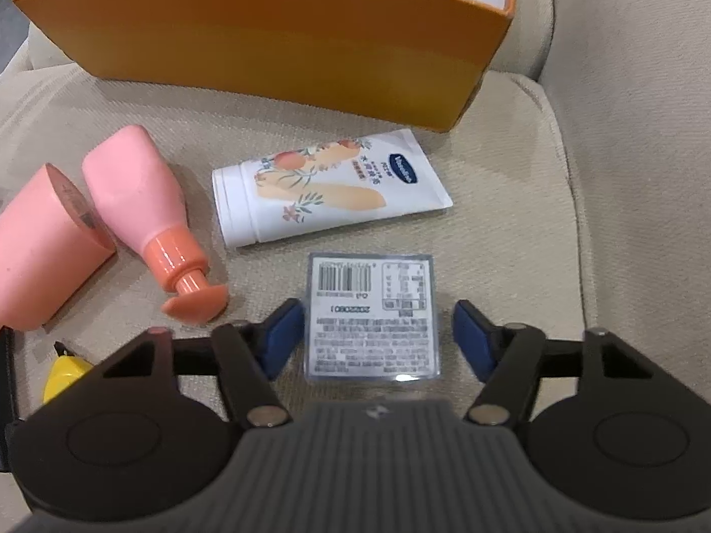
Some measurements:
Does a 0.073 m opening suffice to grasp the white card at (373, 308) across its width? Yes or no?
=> Yes
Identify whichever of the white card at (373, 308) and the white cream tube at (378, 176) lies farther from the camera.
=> white cream tube
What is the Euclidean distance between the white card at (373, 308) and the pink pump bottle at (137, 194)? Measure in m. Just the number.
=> 0.116
